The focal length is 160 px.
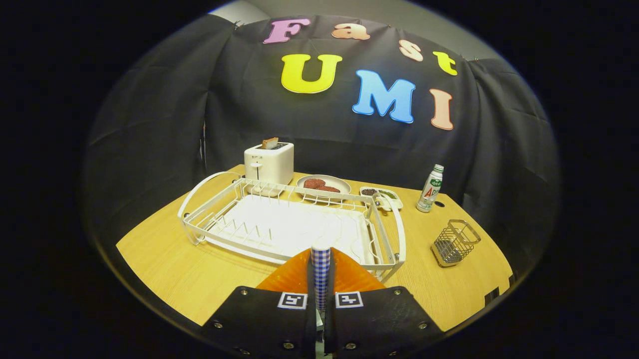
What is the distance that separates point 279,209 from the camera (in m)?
0.43

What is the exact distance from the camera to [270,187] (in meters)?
0.46

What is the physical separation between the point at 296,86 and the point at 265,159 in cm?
53.9

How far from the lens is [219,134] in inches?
28.83

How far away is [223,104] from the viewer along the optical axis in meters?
0.67

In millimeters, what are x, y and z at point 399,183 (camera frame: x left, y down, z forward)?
(-426, -15, 856)

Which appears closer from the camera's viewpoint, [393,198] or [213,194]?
[213,194]

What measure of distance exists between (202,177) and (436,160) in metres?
1.45

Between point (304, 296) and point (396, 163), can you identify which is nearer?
point (304, 296)

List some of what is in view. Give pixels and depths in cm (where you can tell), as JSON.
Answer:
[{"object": "grey plate", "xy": [345, 185], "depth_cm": 62.3}, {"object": "bottle", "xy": [430, 189], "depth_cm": 48.9}, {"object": "white dish rack", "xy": [239, 248], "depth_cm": 22.4}, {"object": "orange plate", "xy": [352, 276]}, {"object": "spoon", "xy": [320, 269], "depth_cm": 9.9}, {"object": "wire basket", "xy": [454, 243]}]

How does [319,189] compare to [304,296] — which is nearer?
[304,296]

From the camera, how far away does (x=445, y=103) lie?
2.192 feet

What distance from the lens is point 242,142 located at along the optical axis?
75.4cm

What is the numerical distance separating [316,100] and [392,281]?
32.71 inches

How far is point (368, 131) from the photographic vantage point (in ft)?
2.47

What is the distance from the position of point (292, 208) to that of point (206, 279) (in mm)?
311

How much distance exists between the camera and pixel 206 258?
22.8 cm

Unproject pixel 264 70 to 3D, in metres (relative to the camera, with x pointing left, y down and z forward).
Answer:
(0.312, -0.702, 0.604)
